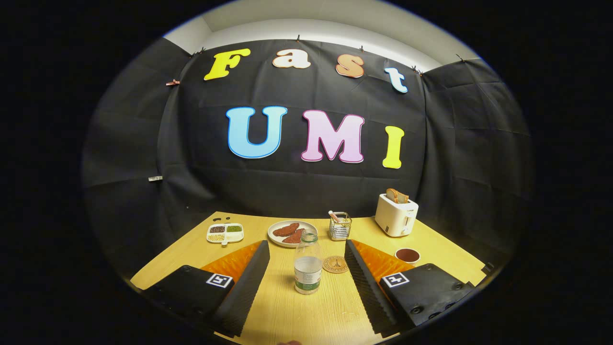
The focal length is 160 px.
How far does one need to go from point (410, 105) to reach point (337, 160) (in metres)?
0.860

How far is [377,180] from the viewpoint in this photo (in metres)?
0.925

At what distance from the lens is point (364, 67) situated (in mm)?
838

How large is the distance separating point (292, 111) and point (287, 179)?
431 mm

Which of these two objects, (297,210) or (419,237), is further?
(297,210)

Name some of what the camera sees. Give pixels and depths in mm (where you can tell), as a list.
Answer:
- round coaster [335,264]: 435 mm
- white toaster [396,214]: 579 mm
- bottle [307,263]: 258 mm
- wooden table [306,316]
- divided dish [225,233]: 538 mm
- plate [292,233]: 639 mm

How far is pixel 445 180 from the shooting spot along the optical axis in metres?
0.883

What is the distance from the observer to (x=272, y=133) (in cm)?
77.1

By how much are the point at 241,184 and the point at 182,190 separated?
40.5 centimetres

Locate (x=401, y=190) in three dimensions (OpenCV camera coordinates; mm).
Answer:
(636, 93, 987)

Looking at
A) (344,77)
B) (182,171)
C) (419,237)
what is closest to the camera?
(419,237)

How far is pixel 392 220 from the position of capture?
0.596m

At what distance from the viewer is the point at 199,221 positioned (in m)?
0.755

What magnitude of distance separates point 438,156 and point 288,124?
1159 millimetres

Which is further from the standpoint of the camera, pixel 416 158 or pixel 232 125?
pixel 416 158

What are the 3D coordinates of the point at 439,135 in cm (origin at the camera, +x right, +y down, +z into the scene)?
(104.7, -40.4, 91.2)

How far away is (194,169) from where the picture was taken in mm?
713

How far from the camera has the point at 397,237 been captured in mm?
588
